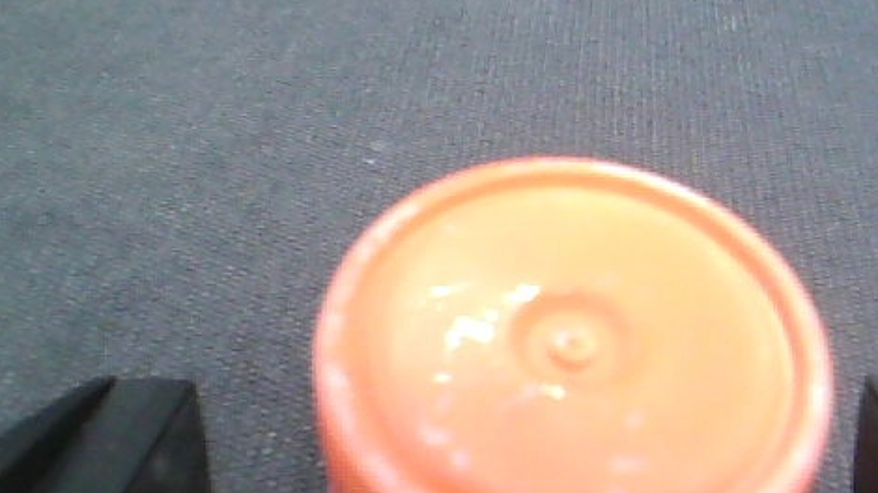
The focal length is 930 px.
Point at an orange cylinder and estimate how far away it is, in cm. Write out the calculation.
Location: (572, 370)
Edges: (318, 408), (830, 408)
Apparent size = 830 - 318 = 512 px
Physical size ~ 4.5 cm
Distance = focal length * physical size / apparent size = 930 * 4.5 / 512 = 8.2 cm
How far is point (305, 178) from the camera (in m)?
0.199
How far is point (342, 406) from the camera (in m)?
0.079
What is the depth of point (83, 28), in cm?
22.8
